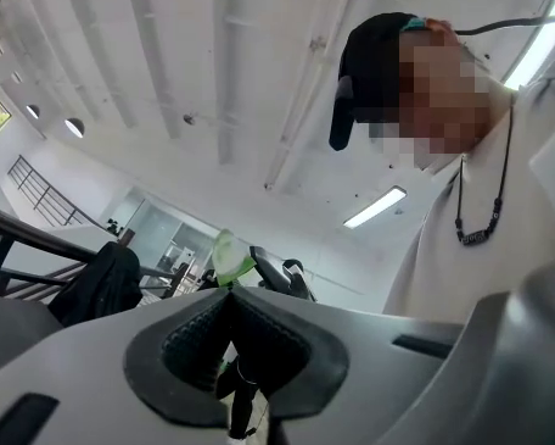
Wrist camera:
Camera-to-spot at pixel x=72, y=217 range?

2.5 meters

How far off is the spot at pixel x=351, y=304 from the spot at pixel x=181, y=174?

4.4 meters

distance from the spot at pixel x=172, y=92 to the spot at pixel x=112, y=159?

2.6 meters

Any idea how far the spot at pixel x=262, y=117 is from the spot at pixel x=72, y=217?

4.7 meters

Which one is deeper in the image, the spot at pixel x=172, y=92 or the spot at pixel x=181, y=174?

the spot at pixel x=181, y=174

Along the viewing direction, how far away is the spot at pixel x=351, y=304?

3.5 meters

